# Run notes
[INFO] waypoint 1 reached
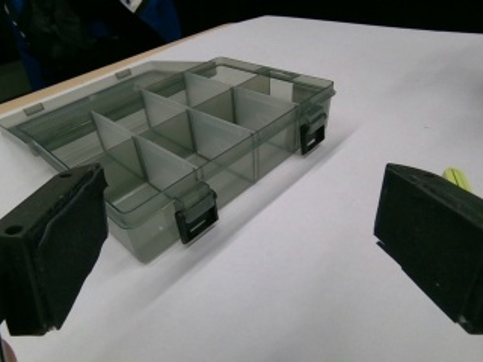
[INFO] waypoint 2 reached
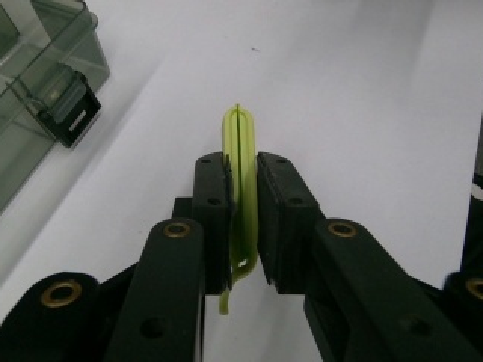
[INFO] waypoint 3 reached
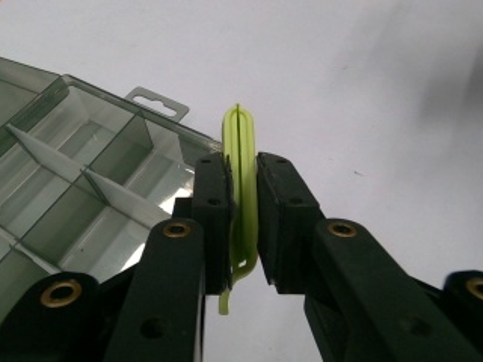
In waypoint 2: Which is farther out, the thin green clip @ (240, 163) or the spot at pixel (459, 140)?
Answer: The spot at pixel (459, 140)
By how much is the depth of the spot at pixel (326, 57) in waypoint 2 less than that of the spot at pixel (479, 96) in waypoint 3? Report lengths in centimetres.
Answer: 6.7 cm
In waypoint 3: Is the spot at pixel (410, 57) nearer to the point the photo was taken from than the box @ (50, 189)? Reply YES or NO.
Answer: NO
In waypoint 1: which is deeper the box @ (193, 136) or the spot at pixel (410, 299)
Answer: The box @ (193, 136)
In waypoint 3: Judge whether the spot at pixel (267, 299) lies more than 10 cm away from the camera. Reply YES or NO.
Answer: YES
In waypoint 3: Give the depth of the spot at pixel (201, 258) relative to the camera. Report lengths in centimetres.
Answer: 6.5 cm
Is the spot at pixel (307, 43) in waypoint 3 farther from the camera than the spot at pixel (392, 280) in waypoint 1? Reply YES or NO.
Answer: YES
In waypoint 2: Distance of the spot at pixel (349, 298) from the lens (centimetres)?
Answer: 5.8 cm
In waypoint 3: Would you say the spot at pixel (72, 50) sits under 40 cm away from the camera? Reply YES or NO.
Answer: YES
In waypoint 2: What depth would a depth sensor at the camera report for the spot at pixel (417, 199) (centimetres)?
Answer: 15.0 cm
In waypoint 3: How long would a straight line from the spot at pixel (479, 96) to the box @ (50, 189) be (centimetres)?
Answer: 31.0 cm
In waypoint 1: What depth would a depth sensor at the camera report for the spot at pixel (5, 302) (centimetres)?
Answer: 6.2 cm
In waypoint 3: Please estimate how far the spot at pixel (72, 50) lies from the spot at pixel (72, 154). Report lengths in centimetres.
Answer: 11.9 cm
